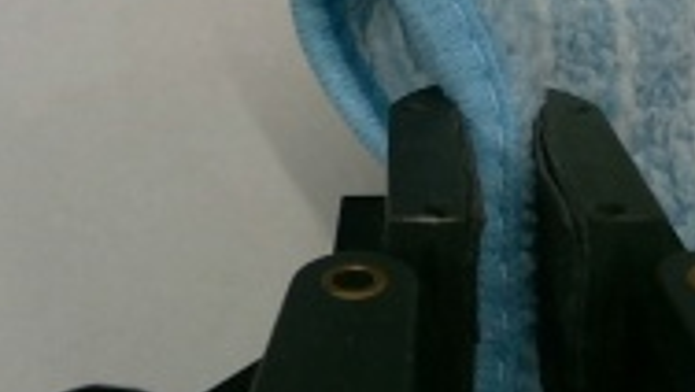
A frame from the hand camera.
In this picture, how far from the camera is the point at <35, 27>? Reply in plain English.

Around 18.0 centimeters.

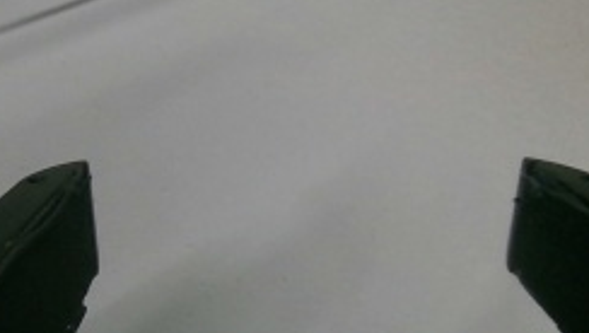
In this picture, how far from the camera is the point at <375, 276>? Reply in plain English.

Around 14.4 centimeters.

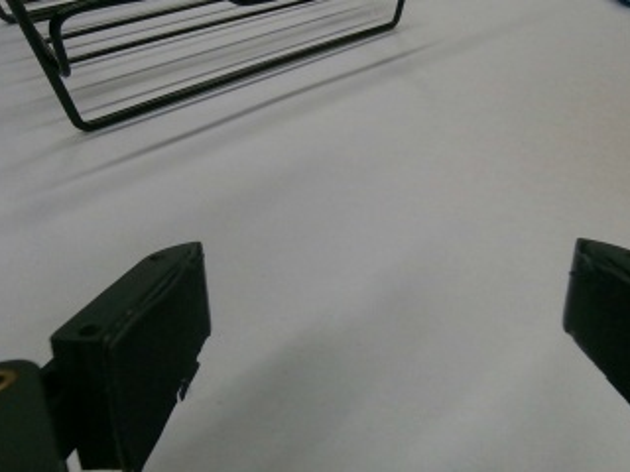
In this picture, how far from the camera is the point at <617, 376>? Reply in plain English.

Around 7.5 centimeters.

